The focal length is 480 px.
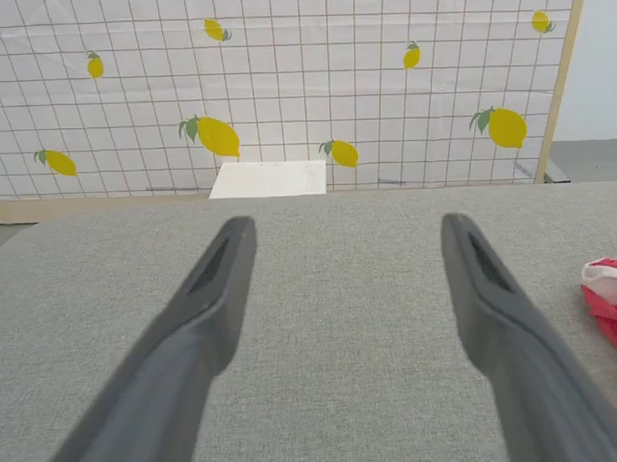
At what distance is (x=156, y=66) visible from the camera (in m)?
0.876

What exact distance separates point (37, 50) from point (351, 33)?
584mm

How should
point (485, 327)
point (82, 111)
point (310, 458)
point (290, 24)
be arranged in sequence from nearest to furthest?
point (485, 327) < point (310, 458) < point (290, 24) < point (82, 111)

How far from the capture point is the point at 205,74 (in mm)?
882

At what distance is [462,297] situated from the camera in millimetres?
92

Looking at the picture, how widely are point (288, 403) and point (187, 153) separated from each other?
79.4 centimetres

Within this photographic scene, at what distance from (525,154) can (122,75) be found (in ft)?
2.722

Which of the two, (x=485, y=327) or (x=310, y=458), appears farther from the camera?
(x=310, y=458)

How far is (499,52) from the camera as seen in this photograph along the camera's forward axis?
2.755 ft

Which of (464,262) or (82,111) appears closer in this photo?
(464,262)

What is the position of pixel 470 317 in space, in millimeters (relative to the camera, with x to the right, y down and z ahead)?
(30, 16, 87)

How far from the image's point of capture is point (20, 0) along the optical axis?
2.655 ft

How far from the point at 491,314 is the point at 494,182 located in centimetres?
100.7

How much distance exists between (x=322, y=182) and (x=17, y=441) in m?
0.699

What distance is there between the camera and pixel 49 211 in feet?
3.557

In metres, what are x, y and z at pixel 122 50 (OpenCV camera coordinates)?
(-0.344, -0.336, 0.859)

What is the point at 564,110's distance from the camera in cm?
108.8

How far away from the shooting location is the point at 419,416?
0.872 feet

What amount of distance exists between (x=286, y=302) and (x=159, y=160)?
2.449 feet

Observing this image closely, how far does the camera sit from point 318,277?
1.191ft

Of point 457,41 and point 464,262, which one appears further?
point 457,41

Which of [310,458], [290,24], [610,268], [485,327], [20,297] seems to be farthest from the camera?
[290,24]

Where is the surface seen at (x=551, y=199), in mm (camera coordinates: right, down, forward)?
(237, -32, 444)
